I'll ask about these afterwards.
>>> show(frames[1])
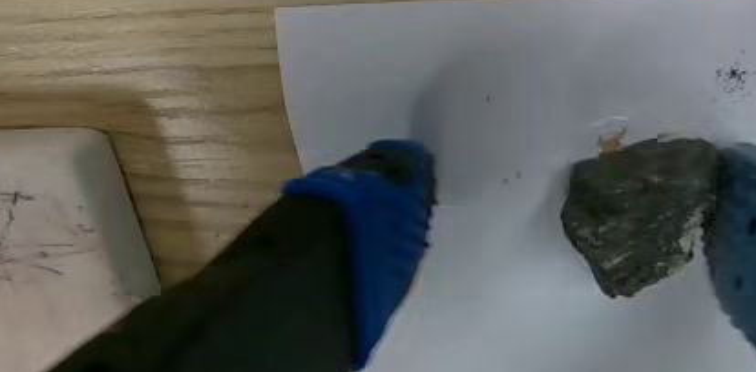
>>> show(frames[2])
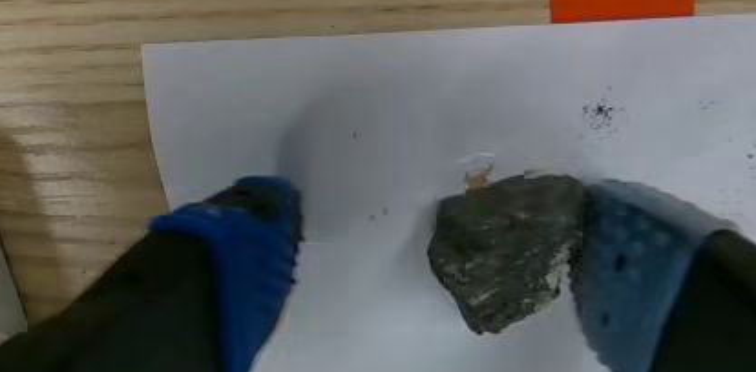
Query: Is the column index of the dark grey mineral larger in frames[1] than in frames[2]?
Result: yes
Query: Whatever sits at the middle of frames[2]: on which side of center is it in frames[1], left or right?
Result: right
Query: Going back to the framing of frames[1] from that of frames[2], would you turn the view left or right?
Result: left
